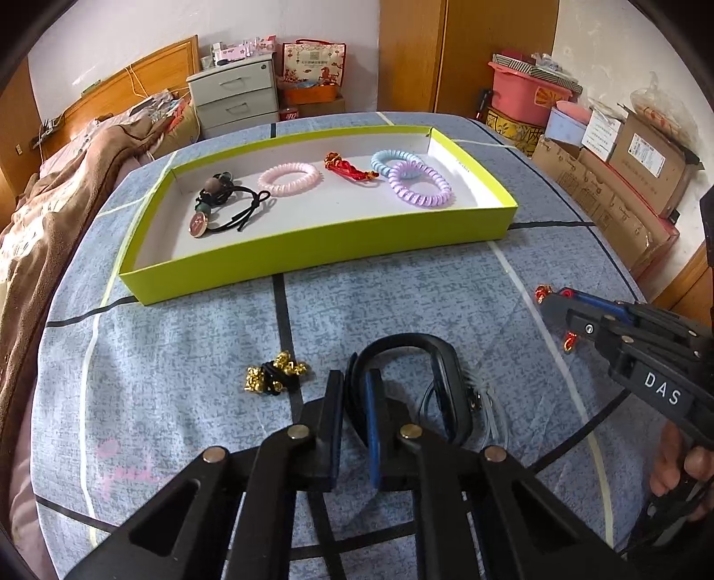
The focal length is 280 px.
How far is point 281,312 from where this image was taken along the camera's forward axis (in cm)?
15.2

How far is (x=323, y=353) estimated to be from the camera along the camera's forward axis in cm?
13.8

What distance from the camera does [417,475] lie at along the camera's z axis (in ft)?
0.20

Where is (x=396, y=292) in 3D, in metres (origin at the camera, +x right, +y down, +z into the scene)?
(0.026, -0.009, 0.159)

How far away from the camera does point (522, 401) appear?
0.397ft

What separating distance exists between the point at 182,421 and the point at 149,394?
0.099 feet

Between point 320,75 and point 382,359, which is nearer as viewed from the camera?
point 382,359

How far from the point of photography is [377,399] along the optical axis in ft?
0.32

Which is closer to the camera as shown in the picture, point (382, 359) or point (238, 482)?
point (238, 482)

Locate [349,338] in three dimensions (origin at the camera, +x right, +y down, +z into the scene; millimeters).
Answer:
(-2, 16, 142)

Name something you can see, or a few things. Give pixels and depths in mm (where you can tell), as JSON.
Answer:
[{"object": "brown blanket", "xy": [58, 214]}, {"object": "yellow-green tray", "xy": [313, 250], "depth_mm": 155}, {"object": "pink coil tie", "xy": [289, 179]}, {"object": "black bangle", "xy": [446, 379]}, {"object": "pink tub", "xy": [531, 94]}, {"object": "gold-beaded tie", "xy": [275, 377]}]

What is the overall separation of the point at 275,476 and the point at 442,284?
0.462 feet

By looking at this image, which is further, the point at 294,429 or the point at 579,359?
the point at 579,359

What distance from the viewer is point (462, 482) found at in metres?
0.06

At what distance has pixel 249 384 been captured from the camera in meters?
0.12

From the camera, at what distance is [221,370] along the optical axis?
132mm

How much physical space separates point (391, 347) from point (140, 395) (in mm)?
149

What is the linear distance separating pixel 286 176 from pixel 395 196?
0.10 m
